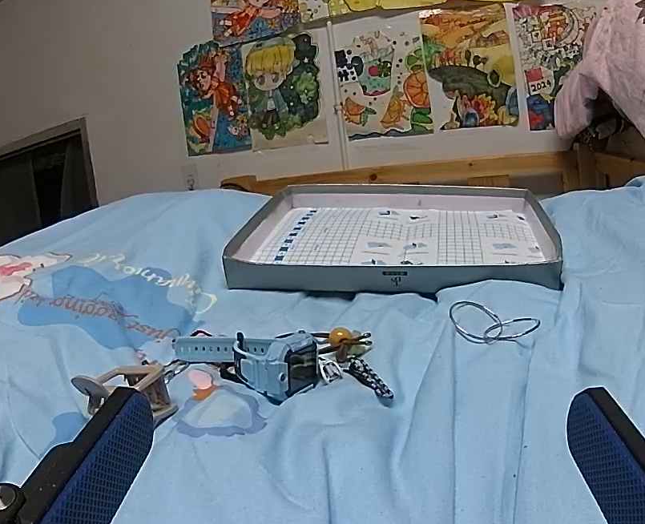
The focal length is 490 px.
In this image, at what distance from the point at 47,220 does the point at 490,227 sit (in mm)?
2036

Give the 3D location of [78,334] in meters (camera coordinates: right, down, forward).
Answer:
(-0.211, 0.063, 0.387)

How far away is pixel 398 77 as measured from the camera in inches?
53.50

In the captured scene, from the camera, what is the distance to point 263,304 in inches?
18.93

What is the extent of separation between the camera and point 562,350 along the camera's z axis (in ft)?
1.013

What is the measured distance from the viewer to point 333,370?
33.9cm

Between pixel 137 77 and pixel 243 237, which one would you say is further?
pixel 137 77

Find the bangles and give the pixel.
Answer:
(493, 326)

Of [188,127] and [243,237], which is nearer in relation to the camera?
[243,237]

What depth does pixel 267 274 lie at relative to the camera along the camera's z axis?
19.68 inches

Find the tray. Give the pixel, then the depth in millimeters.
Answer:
(393, 276), 465 millimeters

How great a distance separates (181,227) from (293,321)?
0.856ft

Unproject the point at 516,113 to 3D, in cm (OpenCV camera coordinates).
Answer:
(55.1, -42.5, 128.9)

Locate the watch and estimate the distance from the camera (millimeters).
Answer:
[271,364], 308 millimeters

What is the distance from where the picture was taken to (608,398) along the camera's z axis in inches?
3.57

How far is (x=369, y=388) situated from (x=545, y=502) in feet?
0.466

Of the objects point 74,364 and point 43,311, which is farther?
point 43,311

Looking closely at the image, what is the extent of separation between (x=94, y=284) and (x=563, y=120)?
1135 millimetres

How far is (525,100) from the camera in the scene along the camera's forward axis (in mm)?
1271

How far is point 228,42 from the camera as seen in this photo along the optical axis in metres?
1.475
